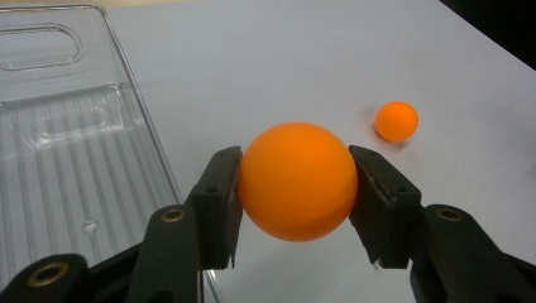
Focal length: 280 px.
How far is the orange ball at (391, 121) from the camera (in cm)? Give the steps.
Real size ~ 3.7 cm
Opposite edges: (376, 121), (417, 121)
Apparent size = 417 - 376 = 41 px
Depth = focal length * real size / apparent size = 280 * 3.7 / 41 = 25.3 cm
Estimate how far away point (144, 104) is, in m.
0.237
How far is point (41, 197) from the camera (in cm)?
17.9
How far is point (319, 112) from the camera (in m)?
0.282
